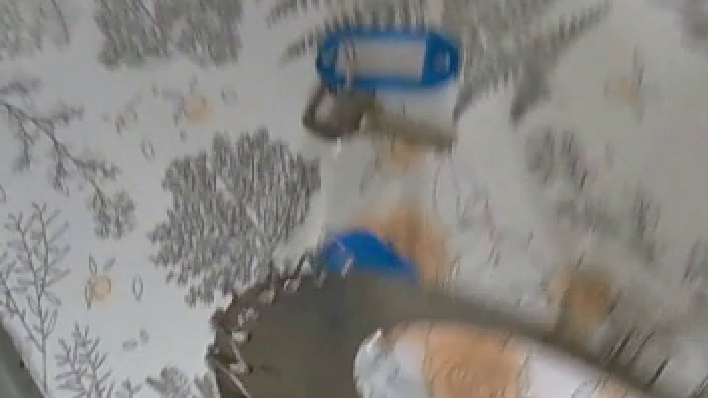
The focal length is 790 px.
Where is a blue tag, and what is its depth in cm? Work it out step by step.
Location: (360, 59)
Endpoints: (315, 60), (460, 60)
Size in pixels = 460 - 315 = 145 px
True size ≈ 4.9 cm
Depth = focal length * true size / size in pixels = 790 * 4.9 / 145 = 26.7 cm
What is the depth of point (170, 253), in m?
0.267
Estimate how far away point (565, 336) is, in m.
0.223
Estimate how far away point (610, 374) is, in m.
0.217
